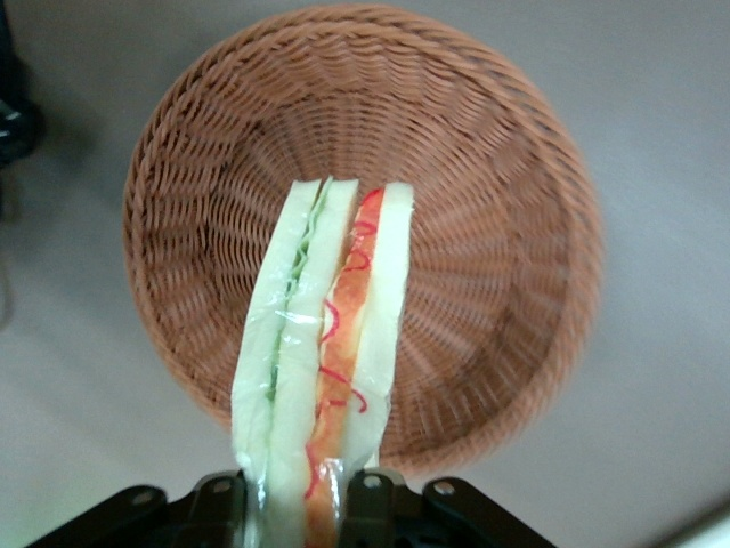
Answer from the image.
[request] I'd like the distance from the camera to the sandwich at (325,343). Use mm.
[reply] 134 millimetres.
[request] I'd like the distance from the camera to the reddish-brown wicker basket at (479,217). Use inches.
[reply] 11.0 inches.
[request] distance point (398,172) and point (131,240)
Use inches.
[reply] 7.0 inches.
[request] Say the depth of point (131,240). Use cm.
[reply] 28.5 centimetres.
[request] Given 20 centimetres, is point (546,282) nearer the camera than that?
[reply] No.
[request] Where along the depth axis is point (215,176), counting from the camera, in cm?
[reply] 30.1 centimetres.
